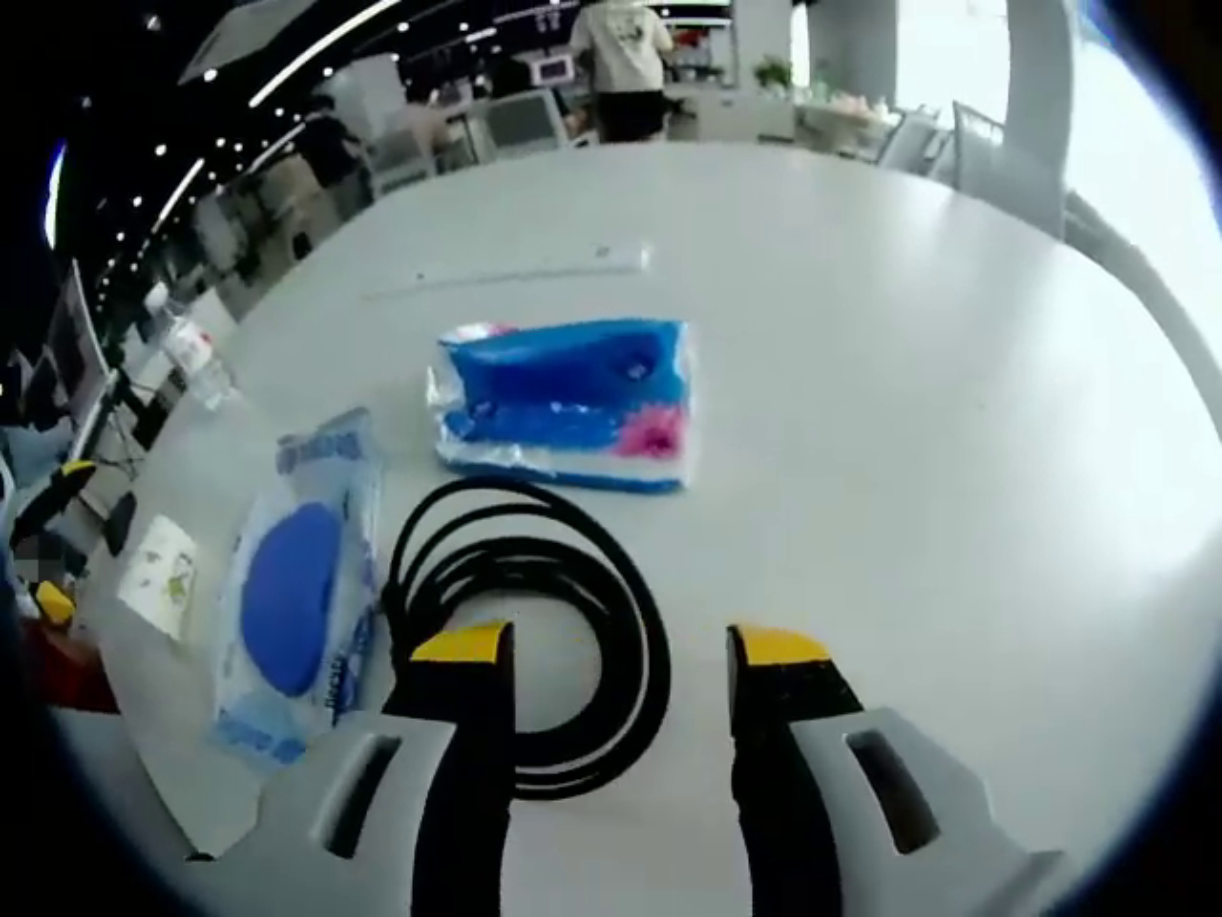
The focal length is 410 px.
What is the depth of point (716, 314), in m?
0.252
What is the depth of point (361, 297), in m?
0.362
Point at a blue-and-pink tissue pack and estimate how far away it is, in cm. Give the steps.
Pixel: (583, 402)
Edges: (561, 325), (561, 482)
Size in pixels = 482 - 325 = 157 px
True size ≈ 7.4 cm
Depth = focal length · true size / size in pixels = 410 · 7.4 / 157 = 19.3 cm
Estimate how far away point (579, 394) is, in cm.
19.8
